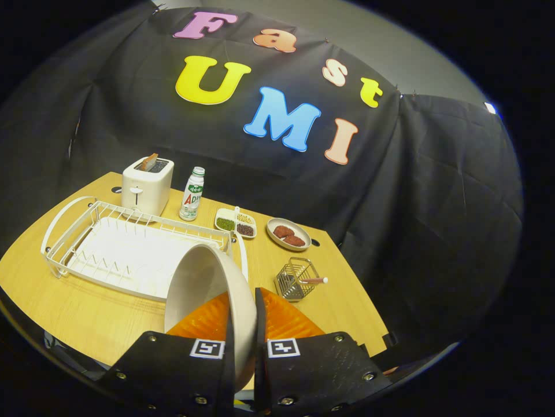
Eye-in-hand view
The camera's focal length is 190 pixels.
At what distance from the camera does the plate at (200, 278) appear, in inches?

7.6 inches

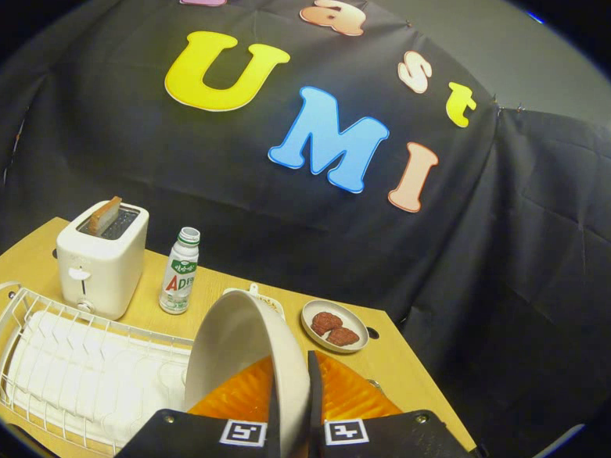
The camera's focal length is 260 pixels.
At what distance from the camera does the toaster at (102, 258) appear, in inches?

10.4 inches

